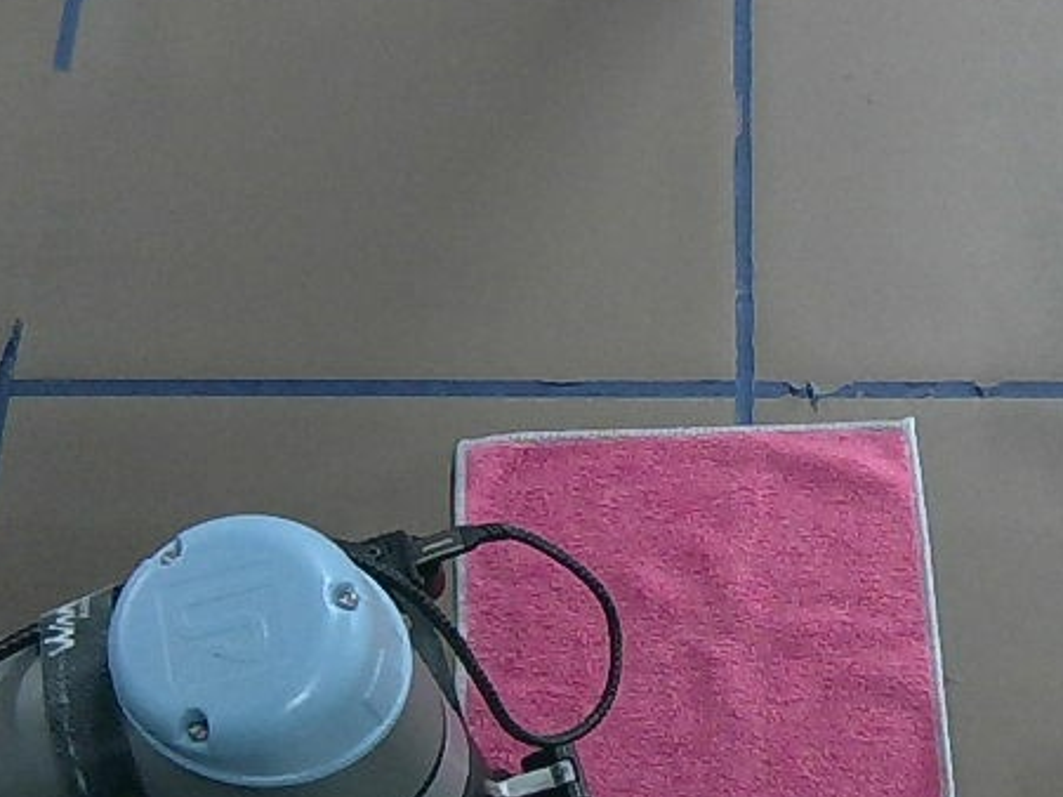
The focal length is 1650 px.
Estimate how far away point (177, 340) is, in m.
0.902
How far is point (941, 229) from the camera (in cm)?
93.4
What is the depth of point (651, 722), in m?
0.827
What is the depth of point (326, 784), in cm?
50.2
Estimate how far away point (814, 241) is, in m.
0.934
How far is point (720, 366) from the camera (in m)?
0.901
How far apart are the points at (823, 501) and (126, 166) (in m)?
0.447
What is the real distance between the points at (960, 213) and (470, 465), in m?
0.312
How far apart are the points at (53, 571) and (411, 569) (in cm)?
30.7
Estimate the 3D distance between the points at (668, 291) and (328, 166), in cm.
21.1
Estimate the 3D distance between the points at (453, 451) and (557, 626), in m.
0.118
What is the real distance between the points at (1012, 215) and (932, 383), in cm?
11.8
